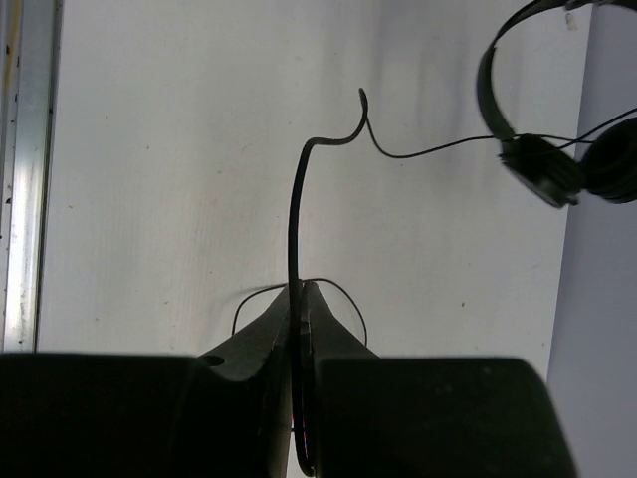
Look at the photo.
[request] What is the distance between the camera and point (472,145)?
[reply] 20.5 inches
[request] How far away does point (436,177) sit from the point where this was shot?
[reply] 19.6 inches
[request] Quick one: depth of point (143,431)?
[reply] 1.2 inches
[request] Which of these is closer to the viewer: point (289,233) or point (620,369)?
[reply] point (289,233)
